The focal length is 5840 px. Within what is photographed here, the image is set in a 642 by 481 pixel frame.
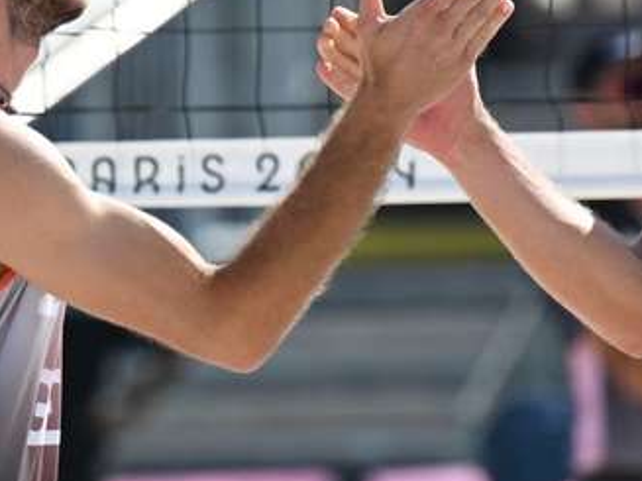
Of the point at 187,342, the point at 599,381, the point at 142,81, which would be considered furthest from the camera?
the point at 142,81

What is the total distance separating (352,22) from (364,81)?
0.74 meters

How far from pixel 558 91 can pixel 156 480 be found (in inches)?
87.2

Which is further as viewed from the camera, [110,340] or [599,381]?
[110,340]

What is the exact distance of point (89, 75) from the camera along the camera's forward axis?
435 inches

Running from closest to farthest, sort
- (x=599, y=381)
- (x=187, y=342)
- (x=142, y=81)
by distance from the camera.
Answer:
(x=187, y=342) → (x=599, y=381) → (x=142, y=81)

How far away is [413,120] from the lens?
845 cm

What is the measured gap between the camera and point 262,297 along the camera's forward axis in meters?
8.08

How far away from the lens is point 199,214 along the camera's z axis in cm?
2106

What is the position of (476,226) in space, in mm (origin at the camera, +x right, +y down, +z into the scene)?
(619, -55, 23289)

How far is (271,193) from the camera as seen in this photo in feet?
35.5

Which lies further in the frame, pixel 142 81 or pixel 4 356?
pixel 142 81

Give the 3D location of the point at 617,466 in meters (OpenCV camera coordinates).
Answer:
(0.83, 0.63, 16.33)

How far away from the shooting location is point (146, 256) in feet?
26.5

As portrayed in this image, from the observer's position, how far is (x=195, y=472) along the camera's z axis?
22.9 meters

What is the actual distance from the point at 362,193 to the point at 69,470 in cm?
1150

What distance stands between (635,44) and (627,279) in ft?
23.9

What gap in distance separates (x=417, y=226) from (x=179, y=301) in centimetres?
1524

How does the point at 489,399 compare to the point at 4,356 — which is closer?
the point at 4,356

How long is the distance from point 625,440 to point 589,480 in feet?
0.64

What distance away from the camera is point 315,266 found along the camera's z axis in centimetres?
813

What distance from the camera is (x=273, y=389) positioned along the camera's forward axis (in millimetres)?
23921

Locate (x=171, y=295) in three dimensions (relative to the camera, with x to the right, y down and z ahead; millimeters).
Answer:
(-206, 76, 8063)
